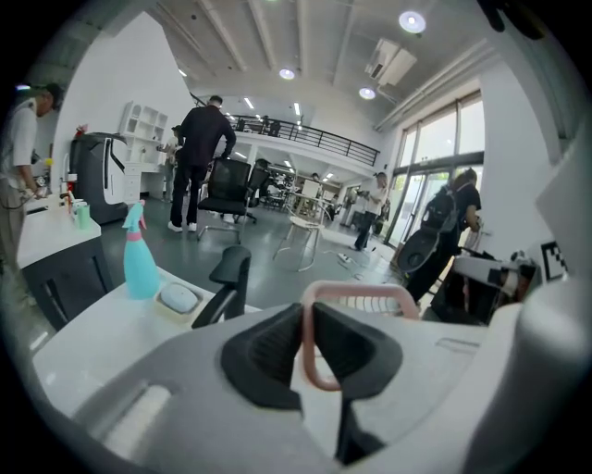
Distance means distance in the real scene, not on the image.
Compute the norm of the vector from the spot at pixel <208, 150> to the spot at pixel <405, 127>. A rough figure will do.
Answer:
I get 19 feet.
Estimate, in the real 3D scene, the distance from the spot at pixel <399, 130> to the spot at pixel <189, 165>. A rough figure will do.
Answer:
approx 20 feet
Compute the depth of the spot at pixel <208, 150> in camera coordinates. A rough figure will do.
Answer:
The camera is 4 feet from the spot at pixel <208, 150>.
